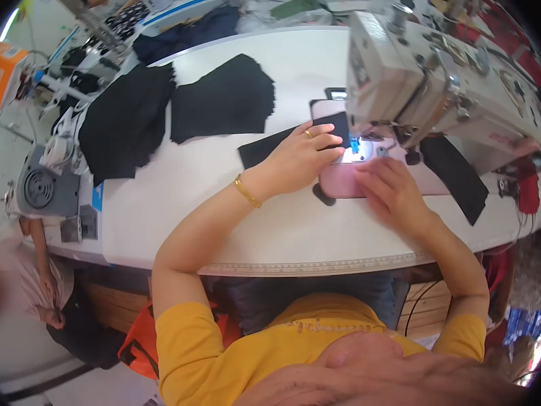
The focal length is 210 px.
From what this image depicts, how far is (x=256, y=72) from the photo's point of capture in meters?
0.361

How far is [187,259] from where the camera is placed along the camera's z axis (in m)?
0.263

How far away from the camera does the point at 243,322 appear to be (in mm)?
481

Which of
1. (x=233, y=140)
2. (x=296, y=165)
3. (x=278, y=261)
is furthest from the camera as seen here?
(x=233, y=140)

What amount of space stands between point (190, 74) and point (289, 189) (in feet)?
1.208

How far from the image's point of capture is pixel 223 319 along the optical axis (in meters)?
0.482

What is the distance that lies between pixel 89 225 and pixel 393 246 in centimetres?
69.7

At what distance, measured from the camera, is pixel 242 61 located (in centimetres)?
37.2

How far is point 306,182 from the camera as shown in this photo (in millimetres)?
269

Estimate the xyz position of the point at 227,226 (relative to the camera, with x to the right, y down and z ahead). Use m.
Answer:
(-0.058, 0.031, 0.275)

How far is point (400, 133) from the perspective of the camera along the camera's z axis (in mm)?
169

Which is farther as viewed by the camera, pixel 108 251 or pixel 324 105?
pixel 108 251

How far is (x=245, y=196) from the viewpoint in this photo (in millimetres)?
271

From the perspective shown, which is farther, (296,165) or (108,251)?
(108,251)

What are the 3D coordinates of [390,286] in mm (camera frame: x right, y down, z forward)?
(313, 211, 442)

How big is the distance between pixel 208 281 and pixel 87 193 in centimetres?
48.7

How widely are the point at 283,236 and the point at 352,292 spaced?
241 millimetres

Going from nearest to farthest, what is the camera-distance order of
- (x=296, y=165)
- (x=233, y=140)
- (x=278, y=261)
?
1. (x=296, y=165)
2. (x=278, y=261)
3. (x=233, y=140)

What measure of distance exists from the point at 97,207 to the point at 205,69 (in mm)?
435

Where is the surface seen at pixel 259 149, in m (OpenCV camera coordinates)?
(-0.019, -0.090, 0.343)

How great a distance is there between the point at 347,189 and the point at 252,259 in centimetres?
18.5

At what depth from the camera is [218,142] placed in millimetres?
358
